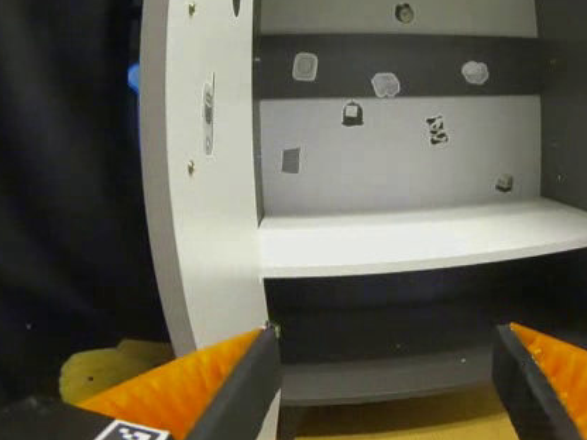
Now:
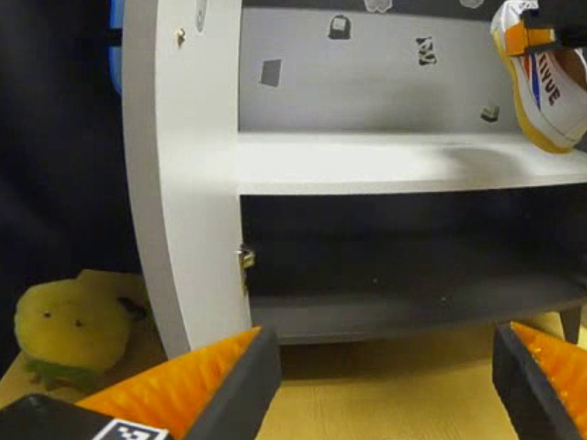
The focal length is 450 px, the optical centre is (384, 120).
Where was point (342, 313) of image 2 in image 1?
[366, 379]
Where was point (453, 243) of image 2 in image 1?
[476, 308]
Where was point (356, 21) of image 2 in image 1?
[367, 107]
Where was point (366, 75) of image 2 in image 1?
[381, 158]
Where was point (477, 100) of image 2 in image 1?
[490, 173]
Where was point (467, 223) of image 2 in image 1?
[490, 287]
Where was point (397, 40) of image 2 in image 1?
[408, 122]
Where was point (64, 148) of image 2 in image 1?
[100, 228]
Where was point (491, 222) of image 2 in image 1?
[514, 284]
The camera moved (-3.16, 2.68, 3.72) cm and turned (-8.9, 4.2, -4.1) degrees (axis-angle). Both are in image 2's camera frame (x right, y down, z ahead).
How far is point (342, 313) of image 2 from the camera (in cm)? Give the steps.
Same point in image 1: (366, 379)
Lens distortion: too large to triangulate
Depth ≈ 47.5 cm
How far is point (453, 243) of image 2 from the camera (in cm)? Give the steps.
Same point in image 1: (476, 308)
Lens distortion: too large to triangulate
Depth ≈ 68.0 cm
